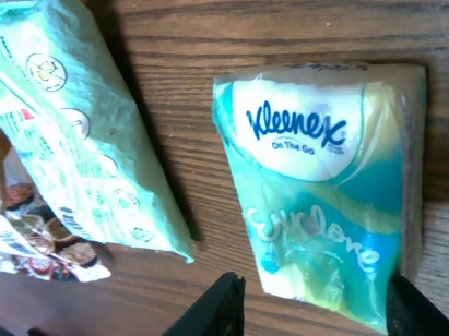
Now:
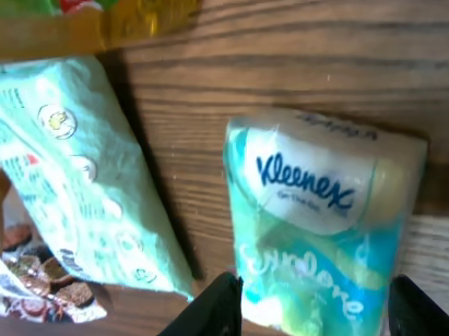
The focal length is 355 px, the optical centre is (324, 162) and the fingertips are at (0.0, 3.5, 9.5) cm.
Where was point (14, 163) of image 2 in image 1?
[9, 118]
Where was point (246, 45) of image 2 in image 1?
out of view
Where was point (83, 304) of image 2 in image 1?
[87, 264]
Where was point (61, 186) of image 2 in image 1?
[57, 142]
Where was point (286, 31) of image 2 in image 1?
out of view
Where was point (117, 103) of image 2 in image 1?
[109, 55]
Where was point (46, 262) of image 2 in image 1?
[49, 222]
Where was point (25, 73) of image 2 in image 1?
[10, 19]
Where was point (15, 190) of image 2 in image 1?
[13, 147]
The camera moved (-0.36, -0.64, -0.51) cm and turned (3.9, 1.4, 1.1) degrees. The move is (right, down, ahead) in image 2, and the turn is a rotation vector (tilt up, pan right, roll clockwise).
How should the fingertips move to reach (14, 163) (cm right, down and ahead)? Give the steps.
Match in image 1: (9, 118)
Lens distortion: small
Without the rotation = (9, 118) rotated by (-3.9, -1.4, -1.1) degrees = (-6, 148)
Shift in x = -6 − 14 = -20 px
Pixels from centre = -6 − 324 = -330 px
Depth = (focal length × move right − pixels from centre × move ahead) / shift = (355 × (-0.36) − (-330) × (-0.51)) / (-20) = (-127.8 − 168.3) / (-20) = -296.1 / (-20) = 14.8 cm
Right of the camera ≈ -13.1 cm
Down from the camera ≈ 0.0 cm
From the fingertips = (right, down, depth) − fingertips = (-13.1, 0.0, 14.8) − (0.0, 3.5, 9.5) = (-13.1, -3.5, 5.3) cm
Between the fingers? no
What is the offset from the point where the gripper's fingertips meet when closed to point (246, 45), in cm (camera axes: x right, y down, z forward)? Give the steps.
Match in image 1: out of view, so can't triangulate
Depth by eye ≈ 11.3 cm
Right of the camera = (x − centre x) × depth / focal length = (246 − 324) × 11.3 / 355 = -2.5 cm
Down from the camera = (y − centre y) × depth / focal length = (45 − 162) × 11.3 / 355 = -3.7 cm
From the fingertips = (right, down, depth) − fingertips = (-2.5, -3.7, 11.3) − (0.0, 3.5, 9.5) = (-2.5, -7.2, 1.8) cm
Between the fingers? no
